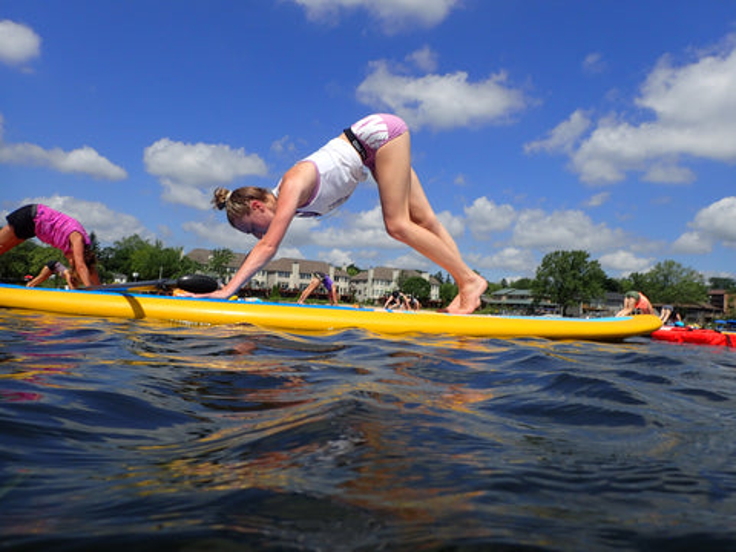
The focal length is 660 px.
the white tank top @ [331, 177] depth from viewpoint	11.6 feet
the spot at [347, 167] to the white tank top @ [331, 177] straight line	0.3 feet
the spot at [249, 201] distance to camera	11.8 feet
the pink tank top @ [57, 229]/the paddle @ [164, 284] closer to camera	The paddle
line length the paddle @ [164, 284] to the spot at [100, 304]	1.2 feet
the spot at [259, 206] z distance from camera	11.8 feet
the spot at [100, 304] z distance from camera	11.9 feet
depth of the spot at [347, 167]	11.8 feet
